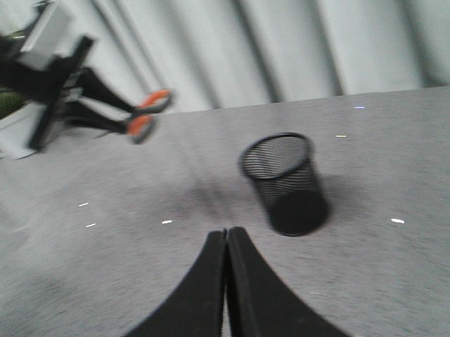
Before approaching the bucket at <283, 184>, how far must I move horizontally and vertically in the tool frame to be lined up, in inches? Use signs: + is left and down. [-2.4, 3.2]
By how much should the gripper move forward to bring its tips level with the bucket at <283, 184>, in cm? 23.5
